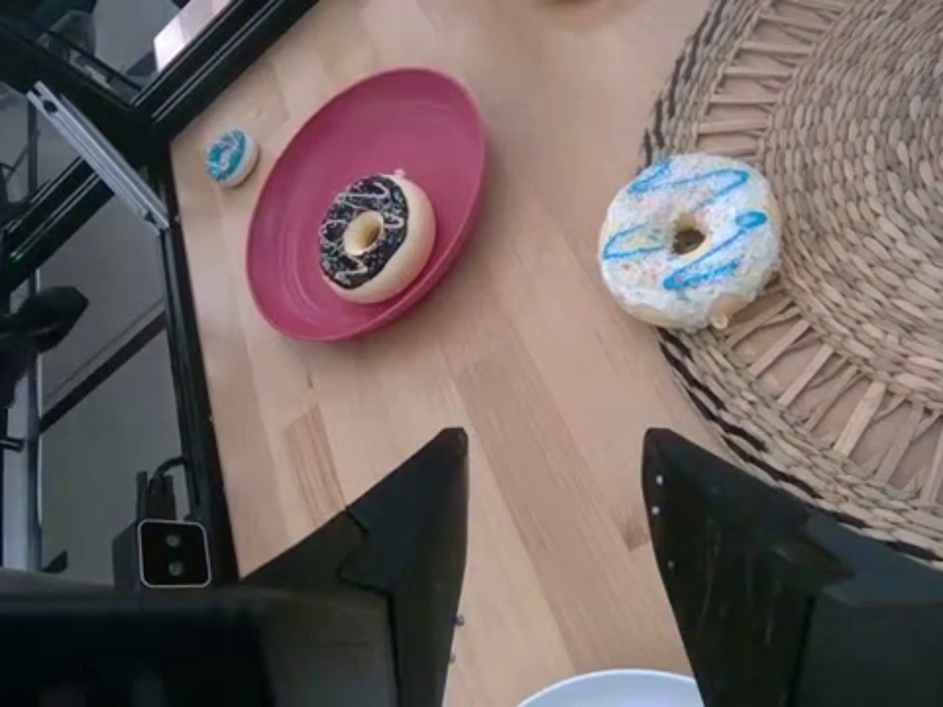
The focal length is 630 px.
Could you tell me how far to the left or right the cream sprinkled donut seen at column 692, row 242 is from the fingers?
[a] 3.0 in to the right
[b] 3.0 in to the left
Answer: [a] 3.0 in to the right
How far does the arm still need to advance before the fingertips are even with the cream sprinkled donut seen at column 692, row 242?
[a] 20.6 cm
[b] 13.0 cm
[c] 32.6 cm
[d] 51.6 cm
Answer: [a] 20.6 cm
